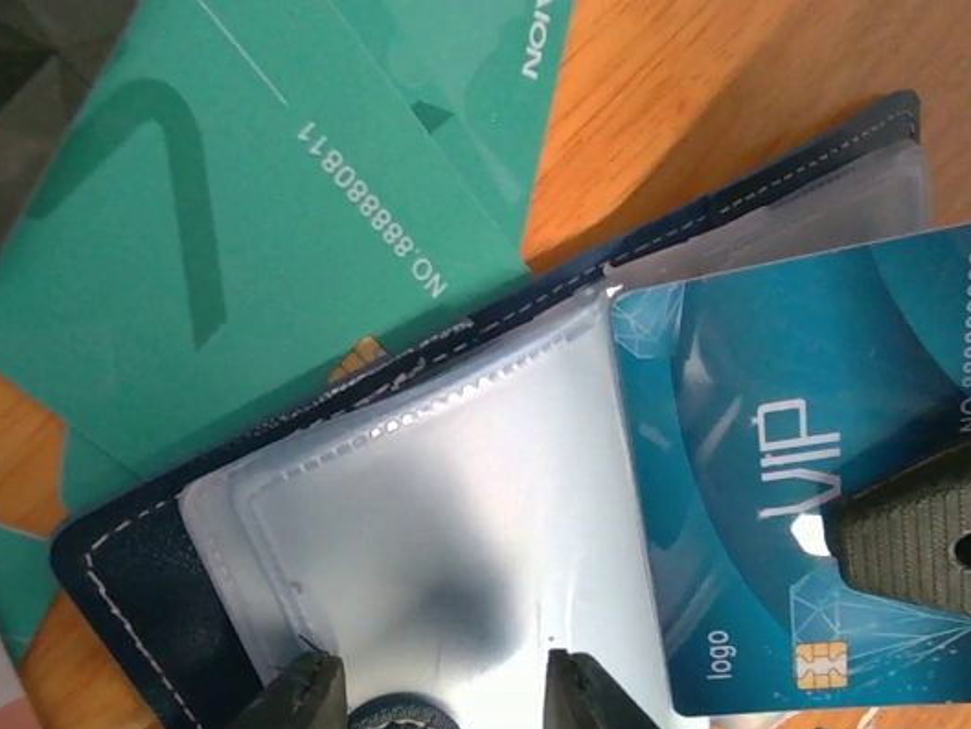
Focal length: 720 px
Q: Suppose the sleeve at (445, 534) is rotated so it points at the blue VIP card at (813, 516). Does it then point right or left in the camera's view?
A: right
Q: If this image had been mistakenly mirrored left-to-right, on which side of the sleeve at (445, 534) would the blue VIP card at (813, 516) appear, right or left?
A: left
